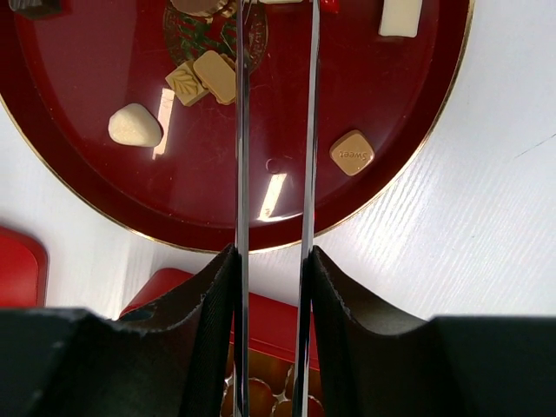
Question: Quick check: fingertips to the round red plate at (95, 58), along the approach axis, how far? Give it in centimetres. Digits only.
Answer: 14.6

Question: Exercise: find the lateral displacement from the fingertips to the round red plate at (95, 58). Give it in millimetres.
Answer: left by 125

